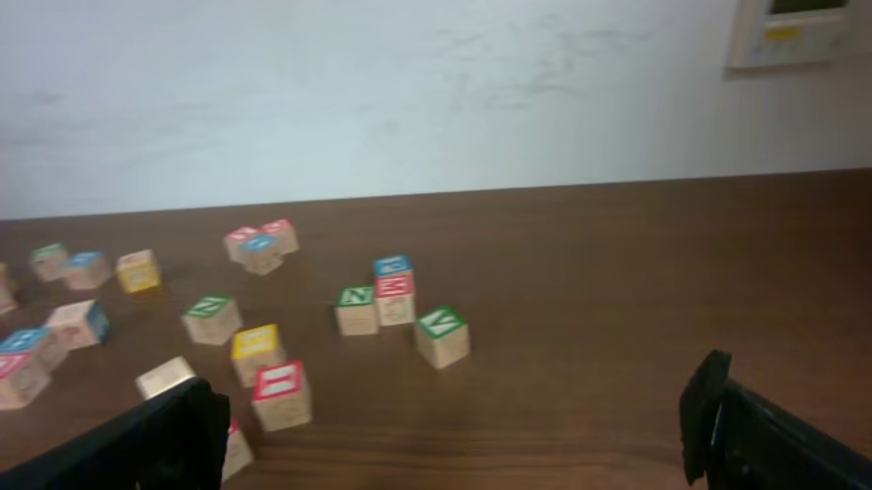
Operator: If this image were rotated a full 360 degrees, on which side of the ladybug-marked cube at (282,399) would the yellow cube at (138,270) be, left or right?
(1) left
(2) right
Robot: 1
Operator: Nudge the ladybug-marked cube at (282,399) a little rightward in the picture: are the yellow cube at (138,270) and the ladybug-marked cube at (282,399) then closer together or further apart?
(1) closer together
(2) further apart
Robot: 2
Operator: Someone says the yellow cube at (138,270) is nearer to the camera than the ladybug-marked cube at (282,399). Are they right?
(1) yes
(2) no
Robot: 2
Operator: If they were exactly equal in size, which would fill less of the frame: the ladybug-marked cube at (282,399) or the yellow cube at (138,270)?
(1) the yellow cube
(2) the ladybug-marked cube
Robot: 1
